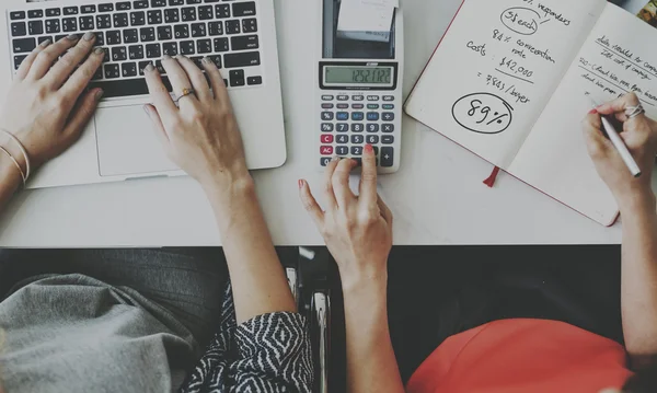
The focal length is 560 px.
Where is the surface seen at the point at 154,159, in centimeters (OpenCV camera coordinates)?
(-23, -5, 74)

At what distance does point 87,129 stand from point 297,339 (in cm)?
39

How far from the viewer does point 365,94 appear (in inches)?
28.3

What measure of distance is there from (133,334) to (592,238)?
618 millimetres

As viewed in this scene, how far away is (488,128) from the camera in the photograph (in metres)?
0.74

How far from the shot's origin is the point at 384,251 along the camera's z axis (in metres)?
0.72

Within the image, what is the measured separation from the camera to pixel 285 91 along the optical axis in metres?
0.75

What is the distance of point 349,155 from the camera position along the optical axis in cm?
73

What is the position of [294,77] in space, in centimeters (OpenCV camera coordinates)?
(-5, -16, 75)

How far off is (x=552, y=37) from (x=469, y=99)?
5.1 inches

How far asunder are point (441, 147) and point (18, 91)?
1.86ft

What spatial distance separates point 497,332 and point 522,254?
0.30 m

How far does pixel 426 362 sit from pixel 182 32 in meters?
0.57

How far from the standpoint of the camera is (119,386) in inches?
25.0

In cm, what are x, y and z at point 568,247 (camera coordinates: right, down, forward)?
(43, 9, 100)

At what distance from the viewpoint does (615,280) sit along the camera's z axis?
869mm

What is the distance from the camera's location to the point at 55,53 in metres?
0.74

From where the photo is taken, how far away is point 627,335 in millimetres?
751
